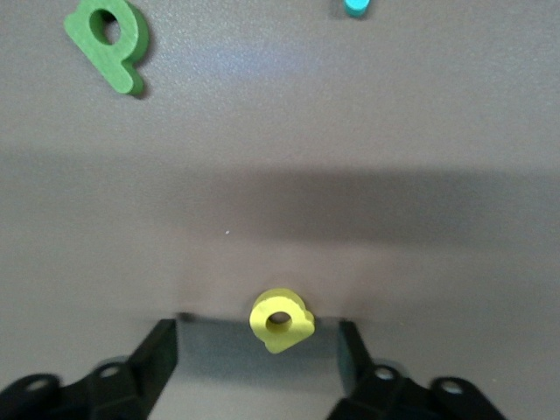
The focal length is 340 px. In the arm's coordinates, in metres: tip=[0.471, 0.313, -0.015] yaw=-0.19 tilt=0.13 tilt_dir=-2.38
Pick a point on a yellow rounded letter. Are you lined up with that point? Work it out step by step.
Yellow rounded letter: pixel (280, 320)
Spot straight below the gripper: (259, 334)
Offset right in the picture ≈ 0.011 m
Offset up in the picture ≈ 0.012 m
Picture right, in the arm's axes = (cos(yaw), sin(yaw)) = (cos(-0.19), sin(-0.19)) = (0.982, -0.189)
Picture up, in the arm's axes = (-sin(yaw), cos(yaw)) = (0.189, 0.982)
Move = offset right · picture right + offset up · picture up = 0.011 · (0.982, -0.189) + 0.012 · (0.189, 0.982) = (0.013, 0.010) m
Target = tip + move = (0.471, 0.313) + (0.013, 0.010) = (0.484, 0.323) m
Distance to move = √(0.013² + 0.010²) = 0.016 m
Lined up (within 0.02 m)? 0.016 < 0.02, so yes
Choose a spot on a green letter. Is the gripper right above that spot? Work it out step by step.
Green letter: pixel (110, 39)
Spot straight below the gripper: (259, 334)
Offset right in the picture ≈ -0.053 m
Offset up in the picture ≈ 0.130 m
Picture right, in the arm's axes = (cos(yaw), sin(yaw)) = (cos(-0.19), sin(-0.19)) = (0.982, -0.189)
Picture up, in the arm's axes = (-sin(yaw), cos(yaw)) = (0.189, 0.982)
Move = offset right · picture right + offset up · picture up = -0.053 · (0.982, -0.189) + 0.130 · (0.189, 0.982) = (-0.027, 0.138) m
Target = tip + move = (0.471, 0.313) + (-0.027, 0.138) = (0.444, 0.451) m
Distance to move = √((-0.027)² + 0.138²) = 0.141 m
Lined up (within 0.02 m)? 0.141 ≥ 0.02, so no
